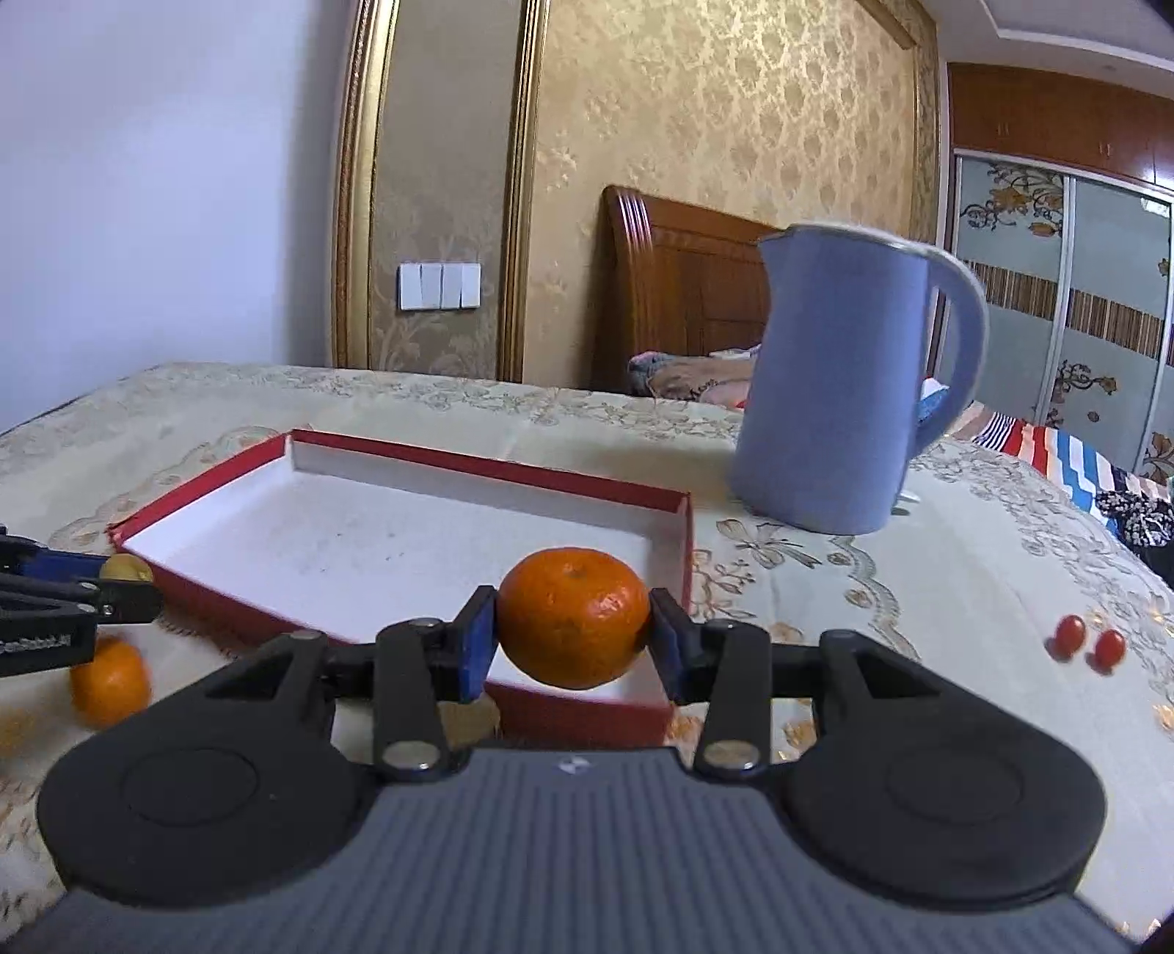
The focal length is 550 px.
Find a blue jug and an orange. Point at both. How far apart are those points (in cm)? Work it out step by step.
Blue jug: at (829, 439), depth ≈ 37.2 cm
Orange: at (572, 607), depth ≈ 12.0 cm
Difference across the image ≈ 19.7 cm
Depth difference = 37.2 − 12.0 = 25.2 cm
Distance = √(difference across the image² + depth difference²) = √(19.7² + 25.2²) = 32.0 cm
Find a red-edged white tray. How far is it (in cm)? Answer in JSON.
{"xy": [336, 534], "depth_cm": 32.9}
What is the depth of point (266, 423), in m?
0.507
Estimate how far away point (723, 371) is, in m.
1.183
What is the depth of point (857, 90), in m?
1.639
